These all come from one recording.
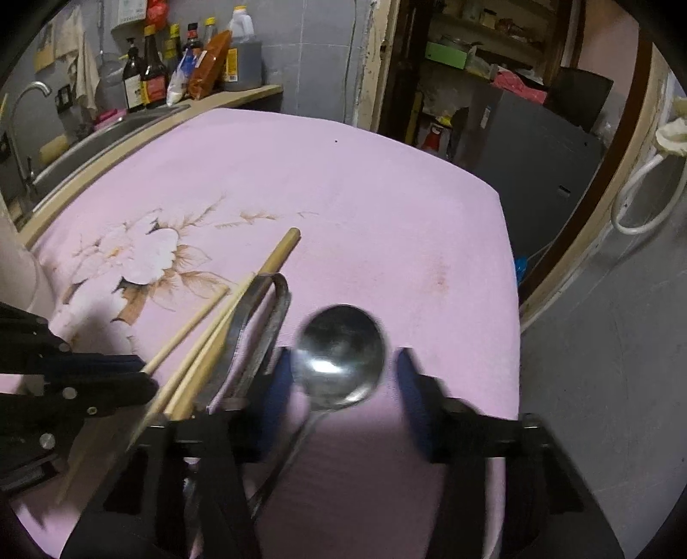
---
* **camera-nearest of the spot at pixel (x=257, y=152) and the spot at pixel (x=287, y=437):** the spot at pixel (x=287, y=437)
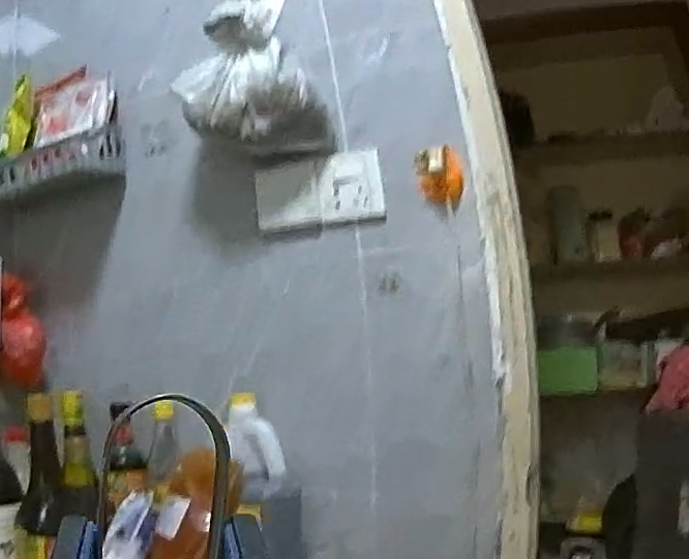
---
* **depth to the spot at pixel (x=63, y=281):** 93.8 cm
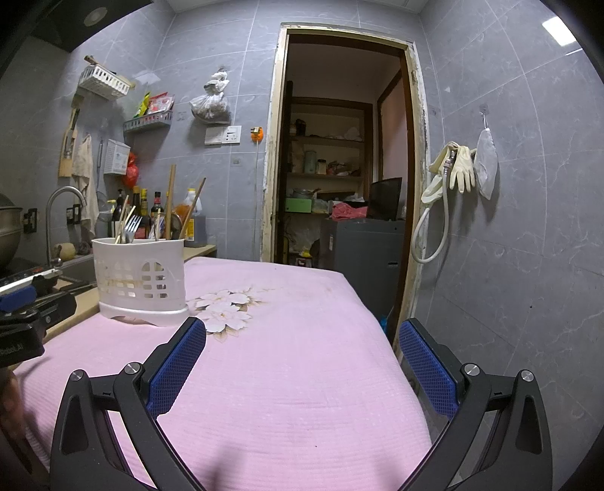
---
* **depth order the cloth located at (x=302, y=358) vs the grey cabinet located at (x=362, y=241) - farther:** the grey cabinet
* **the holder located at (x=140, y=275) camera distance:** 28.2 cm
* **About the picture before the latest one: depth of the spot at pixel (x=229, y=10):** 78.5 cm
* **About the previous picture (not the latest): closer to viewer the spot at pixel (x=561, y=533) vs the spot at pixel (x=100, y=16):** the spot at pixel (x=100, y=16)
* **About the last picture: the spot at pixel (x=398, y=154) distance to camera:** 154.9 cm
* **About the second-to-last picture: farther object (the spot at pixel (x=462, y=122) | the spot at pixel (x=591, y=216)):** the spot at pixel (x=591, y=216)
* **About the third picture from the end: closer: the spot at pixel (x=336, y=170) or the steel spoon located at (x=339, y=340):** the steel spoon located at (x=339, y=340)
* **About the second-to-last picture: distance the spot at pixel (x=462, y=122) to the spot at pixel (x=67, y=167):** 53.8 cm
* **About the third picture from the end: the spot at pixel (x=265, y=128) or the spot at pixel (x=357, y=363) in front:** the spot at pixel (x=357, y=363)
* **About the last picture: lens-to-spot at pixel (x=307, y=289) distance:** 51.8 cm
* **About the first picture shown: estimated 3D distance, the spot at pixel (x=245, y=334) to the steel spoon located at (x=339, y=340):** 5.0 cm
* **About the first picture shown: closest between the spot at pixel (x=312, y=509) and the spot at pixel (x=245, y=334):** the spot at pixel (x=312, y=509)
